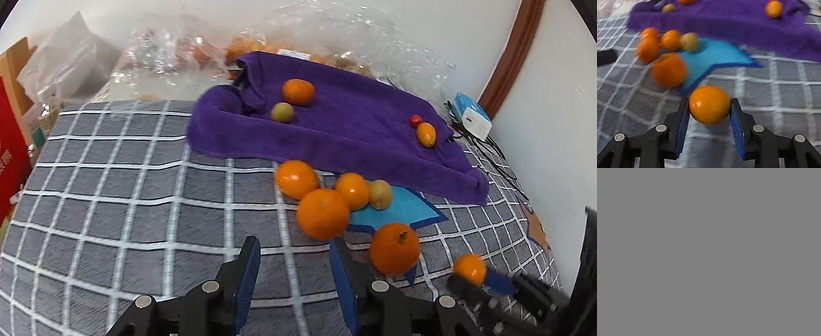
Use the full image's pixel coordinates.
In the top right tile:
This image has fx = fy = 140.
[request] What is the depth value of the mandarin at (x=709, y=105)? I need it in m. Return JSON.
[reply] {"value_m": 0.099}
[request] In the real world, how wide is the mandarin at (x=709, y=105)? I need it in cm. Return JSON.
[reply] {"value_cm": 3.1}
